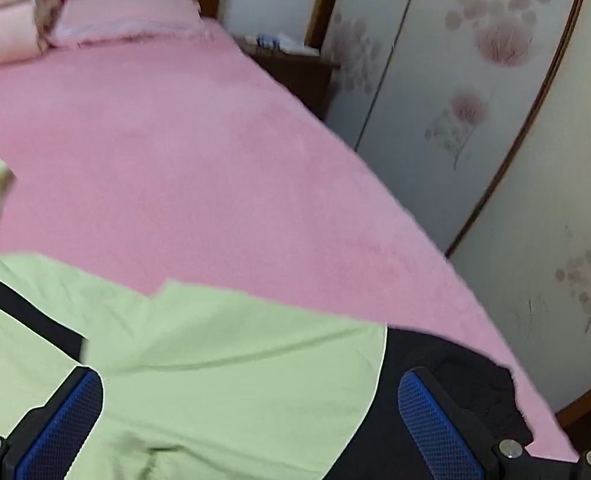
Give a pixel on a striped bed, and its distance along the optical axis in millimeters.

Not in frame.

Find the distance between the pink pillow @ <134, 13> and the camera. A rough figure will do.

1049 mm.

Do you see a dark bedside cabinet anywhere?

Yes.

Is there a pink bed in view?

Yes.

